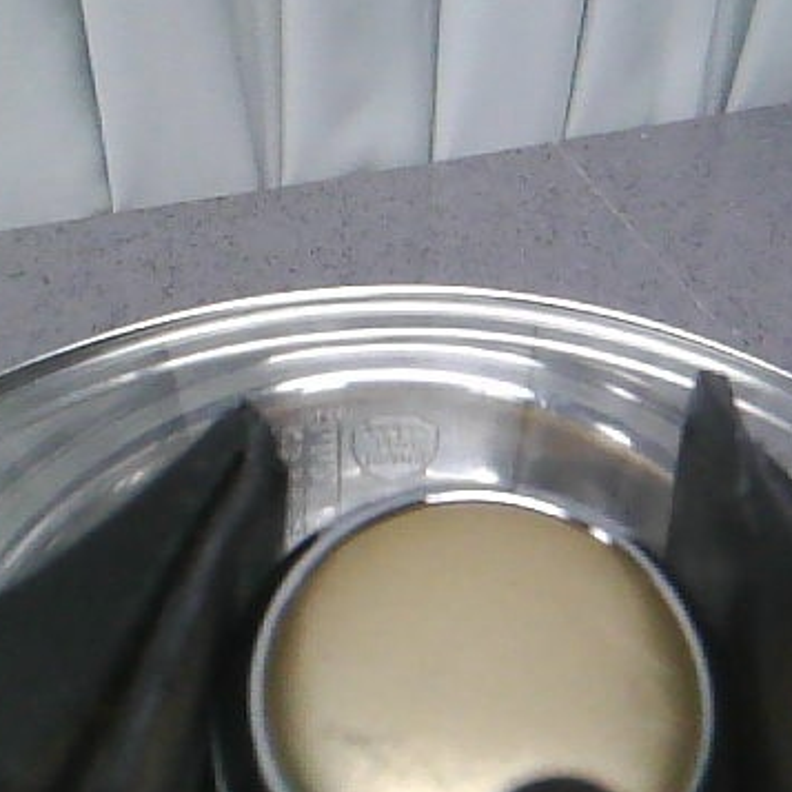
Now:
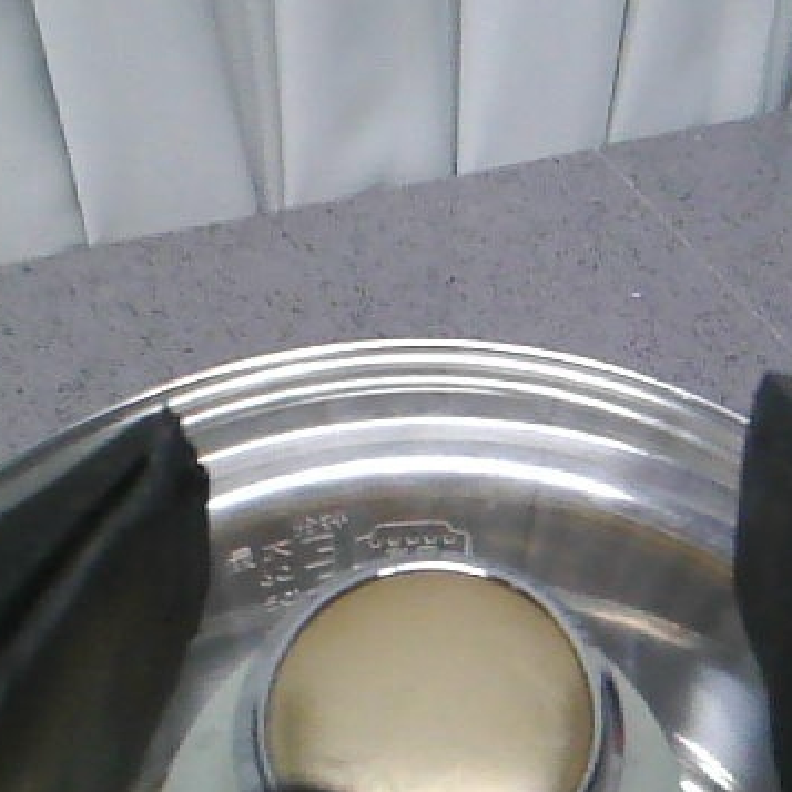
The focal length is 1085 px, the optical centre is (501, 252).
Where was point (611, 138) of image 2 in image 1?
[567, 134]
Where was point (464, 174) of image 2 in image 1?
[439, 161]
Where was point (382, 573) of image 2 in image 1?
moved
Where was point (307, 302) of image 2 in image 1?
[302, 265]
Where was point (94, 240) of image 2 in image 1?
[119, 207]
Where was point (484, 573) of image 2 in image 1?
moved
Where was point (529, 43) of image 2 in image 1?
[498, 48]
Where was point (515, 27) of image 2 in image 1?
[487, 35]
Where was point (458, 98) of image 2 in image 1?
[435, 94]
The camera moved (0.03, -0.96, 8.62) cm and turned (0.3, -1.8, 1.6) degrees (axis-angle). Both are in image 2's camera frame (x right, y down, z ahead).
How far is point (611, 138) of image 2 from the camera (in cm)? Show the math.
Match in image 1: (567, 134)
Lens distortion: small
Without the rotation = (567, 134) rotated by (-0.3, 1.8, -1.6) degrees = (598, 137)
Shift in x = 598 − 611 = -13 px
Pixels from centre = 598 − 501 = 97 px
Depth = (focal length × move right − pixels from centre × move ahead) / shift = (1085 × 0.03 − 97 × 8.62) / (-13) = (32.55 − 836.14) / (-13) = -803.59 / (-13) = 61.8 cm
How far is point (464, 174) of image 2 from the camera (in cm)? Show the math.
Match in image 1: (439, 161)
Lens distortion: small
Without the rotation = (439, 161) rotated by (-0.3, 1.8, -1.6) degrees = (471, 168)
Shift in x = 471 − 464 = 7 px, too small to triangulate
Depth by eye ≈ 58.5 cm
